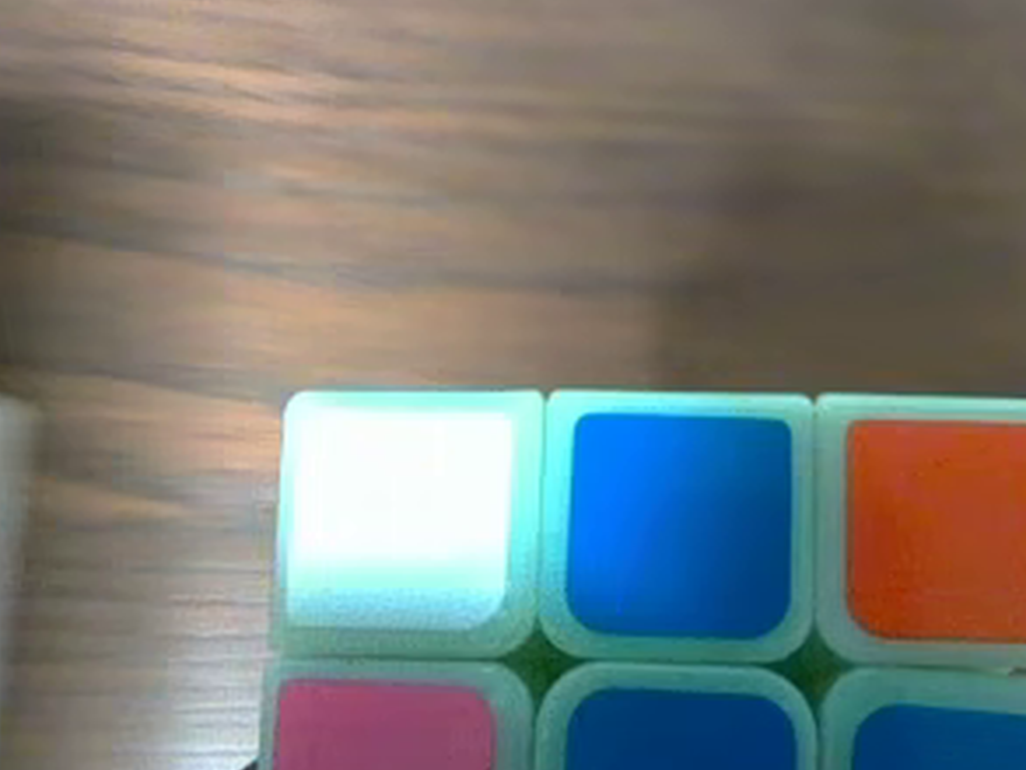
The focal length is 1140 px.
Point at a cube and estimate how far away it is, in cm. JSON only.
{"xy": [677, 484], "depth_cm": 7.5}
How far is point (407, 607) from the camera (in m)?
0.073
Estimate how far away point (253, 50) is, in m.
0.222
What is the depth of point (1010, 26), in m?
0.238
